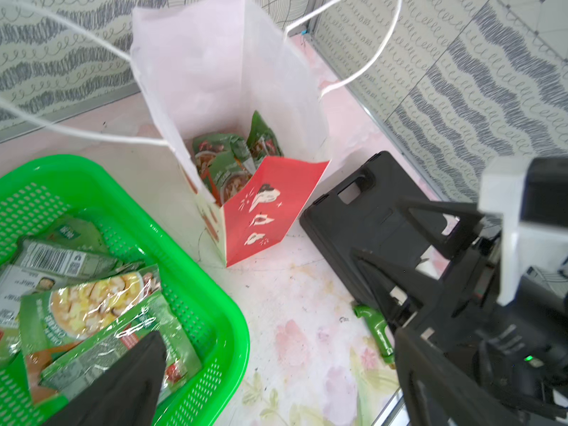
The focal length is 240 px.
Should the robot move its gripper left or right to line up with the packet at (72, 373)?
Left
Based on the image, should the gripper go left or right to retreat from the green basket at (55, 184)?
Right
In the image, to move the green basket at (55, 184) to the packet at (72, 373), is the direction down or up?
Down
